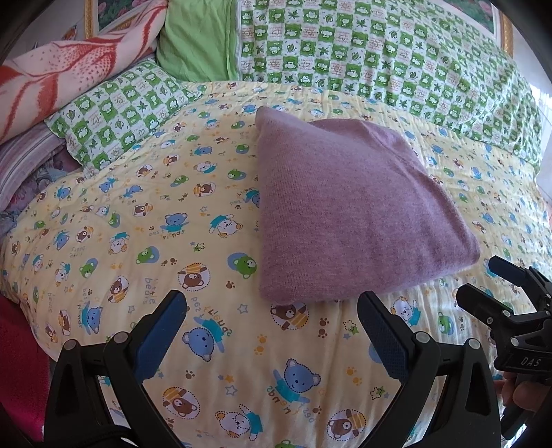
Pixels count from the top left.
Depth comparison of the spot at pixel column 151, row 214 and the spot at pixel column 413, row 285: the farther is the spot at pixel column 151, row 214.
Between the spot at pixel column 136, row 306 and the spot at pixel column 380, row 332, the object deeper in the scene is the spot at pixel column 136, row 306.
From where the picture was taken, the spot at pixel column 335, row 344 is about 15.8 centimeters away.
The 3D distance between the spot at pixel column 380, row 332 and the spot at pixel column 151, row 214 comes to 28.6 centimeters.
Looking at the spot at pixel column 311, row 322 and the spot at pixel column 166, row 106, the camera sits closer to the spot at pixel column 311, row 322.
